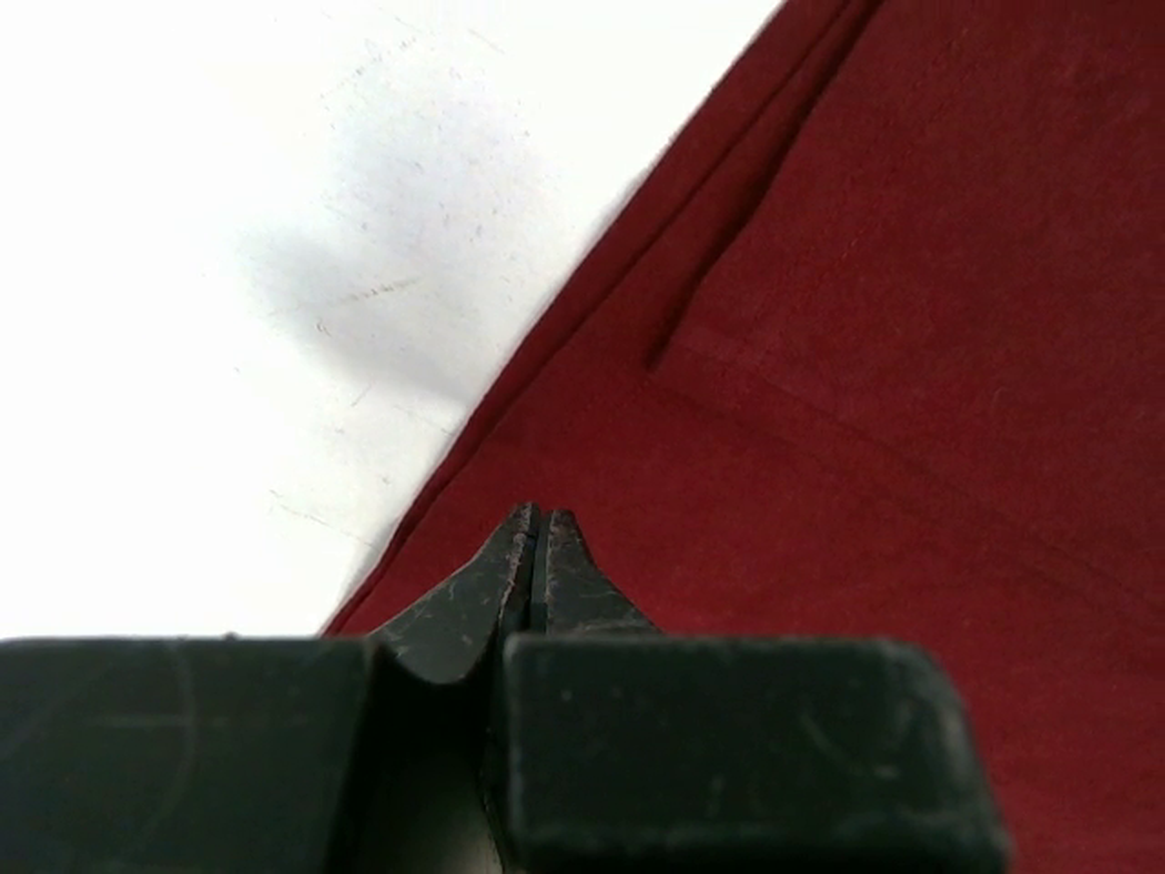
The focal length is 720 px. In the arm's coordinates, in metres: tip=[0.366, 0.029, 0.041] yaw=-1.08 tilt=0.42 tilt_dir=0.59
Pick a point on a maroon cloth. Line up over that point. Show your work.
Maroon cloth: at (843, 390)
Spot straight below the gripper: (552, 466)
Gap right in the image ≈ 0.065 m
Gap up in the image ≈ 0.022 m
Image right, in the arm's axes = (cos(yaw), sin(yaw)) = (cos(-1.08), sin(-1.08)) = (0.471, -0.882)
Image up, in the arm's axes = (-sin(yaw), cos(yaw)) = (0.882, 0.471)
Move = gap right × image right + gap up × image up = 0.065 × (0.471, -0.882) + 0.022 × (0.882, 0.471) = (0.050, -0.047) m
Target = tip + move = (0.366, 0.029) + (0.050, -0.047) = (0.416, -0.018) m
Length of the move = √(0.050² + (-0.047)²) = 0.069 m
Lined up before moving (within 0.02 m)? 0.069 ≥ 0.02, so no
